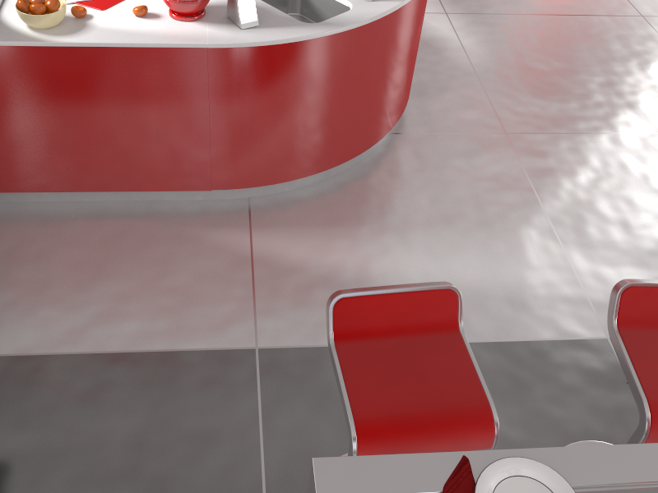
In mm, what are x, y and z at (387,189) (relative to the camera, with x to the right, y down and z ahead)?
(303, -296, 3787)

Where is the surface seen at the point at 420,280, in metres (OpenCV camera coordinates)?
(0.41, 0.15, 3.33)

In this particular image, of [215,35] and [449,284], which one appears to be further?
[215,35]

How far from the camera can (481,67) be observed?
478 centimetres

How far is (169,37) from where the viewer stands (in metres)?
2.99

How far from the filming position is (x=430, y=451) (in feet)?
6.38

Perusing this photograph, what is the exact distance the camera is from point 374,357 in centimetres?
206

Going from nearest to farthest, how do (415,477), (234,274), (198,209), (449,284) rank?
(415,477), (449,284), (234,274), (198,209)

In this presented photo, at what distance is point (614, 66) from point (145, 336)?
3.66 metres

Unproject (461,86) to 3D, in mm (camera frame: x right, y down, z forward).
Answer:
(823, -1001, 4587)

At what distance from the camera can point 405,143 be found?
4097 millimetres

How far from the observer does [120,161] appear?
10.9 feet

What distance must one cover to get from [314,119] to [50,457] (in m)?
1.85

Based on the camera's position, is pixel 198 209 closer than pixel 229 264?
No

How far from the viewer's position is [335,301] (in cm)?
207

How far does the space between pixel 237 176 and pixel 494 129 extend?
1.64 m

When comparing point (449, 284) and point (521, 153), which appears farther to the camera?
point (521, 153)

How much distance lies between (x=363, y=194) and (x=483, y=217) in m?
0.61

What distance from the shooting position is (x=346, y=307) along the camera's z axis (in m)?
2.08

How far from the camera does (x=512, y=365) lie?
9.94 feet

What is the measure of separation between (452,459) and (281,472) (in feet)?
3.84

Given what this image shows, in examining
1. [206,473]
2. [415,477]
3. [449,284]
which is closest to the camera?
[415,477]

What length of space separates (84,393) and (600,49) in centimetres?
413
